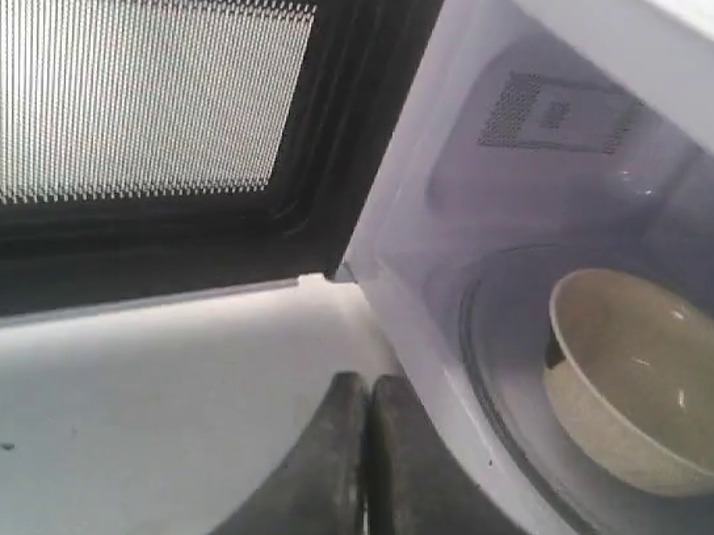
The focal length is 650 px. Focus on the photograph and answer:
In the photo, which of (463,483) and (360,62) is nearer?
(463,483)

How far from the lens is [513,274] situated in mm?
445

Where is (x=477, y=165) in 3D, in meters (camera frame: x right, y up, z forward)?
(0.078, 0.066, 0.417)

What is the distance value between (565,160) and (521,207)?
45 millimetres

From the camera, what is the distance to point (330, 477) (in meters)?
0.081

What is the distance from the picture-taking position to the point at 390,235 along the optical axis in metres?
0.414

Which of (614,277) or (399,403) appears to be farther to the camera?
(614,277)

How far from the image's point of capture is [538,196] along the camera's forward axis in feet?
1.547

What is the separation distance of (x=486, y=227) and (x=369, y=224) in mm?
102

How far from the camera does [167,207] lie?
38.0cm

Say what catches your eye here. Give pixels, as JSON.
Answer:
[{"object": "door", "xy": [137, 95]}, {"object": "bowl", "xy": [667, 386]}]

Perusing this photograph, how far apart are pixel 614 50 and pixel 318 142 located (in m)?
0.183

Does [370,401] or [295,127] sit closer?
[370,401]

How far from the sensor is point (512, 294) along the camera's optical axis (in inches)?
16.81

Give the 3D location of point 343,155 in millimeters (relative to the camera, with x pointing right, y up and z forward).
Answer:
(-8, 66, 380)

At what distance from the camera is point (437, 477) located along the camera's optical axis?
0.083 meters

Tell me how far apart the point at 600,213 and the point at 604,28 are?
11.16 inches

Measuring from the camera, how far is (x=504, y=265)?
0.450 m
